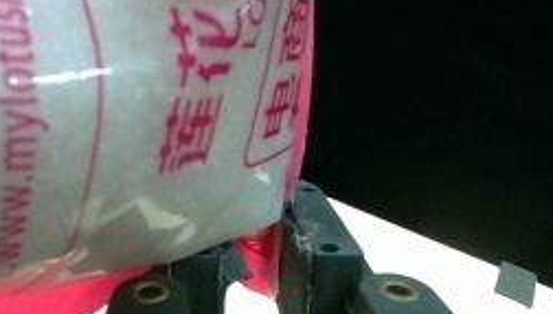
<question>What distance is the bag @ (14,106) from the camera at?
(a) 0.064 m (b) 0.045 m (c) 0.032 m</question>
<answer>b</answer>
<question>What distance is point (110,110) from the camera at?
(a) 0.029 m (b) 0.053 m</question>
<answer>b</answer>
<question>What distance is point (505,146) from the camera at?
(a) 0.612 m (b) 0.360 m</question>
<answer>b</answer>
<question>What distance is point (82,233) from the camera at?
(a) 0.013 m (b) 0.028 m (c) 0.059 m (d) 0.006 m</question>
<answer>c</answer>
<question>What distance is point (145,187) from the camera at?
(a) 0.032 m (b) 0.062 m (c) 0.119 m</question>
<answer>b</answer>
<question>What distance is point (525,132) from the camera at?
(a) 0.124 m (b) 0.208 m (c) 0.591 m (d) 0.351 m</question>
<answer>d</answer>
